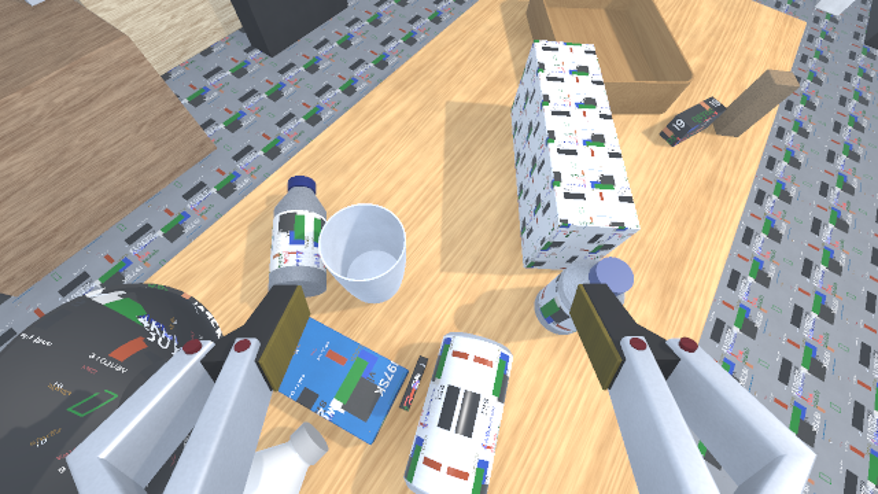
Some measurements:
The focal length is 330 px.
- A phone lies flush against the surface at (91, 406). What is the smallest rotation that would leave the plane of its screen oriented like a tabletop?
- about 48 deg
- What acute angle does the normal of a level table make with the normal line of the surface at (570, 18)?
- about 0 deg
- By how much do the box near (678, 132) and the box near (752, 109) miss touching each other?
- about 12 mm
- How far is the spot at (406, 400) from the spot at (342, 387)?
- about 65 mm
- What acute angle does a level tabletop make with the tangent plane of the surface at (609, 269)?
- about 0 deg
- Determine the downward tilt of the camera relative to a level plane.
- about 65 deg
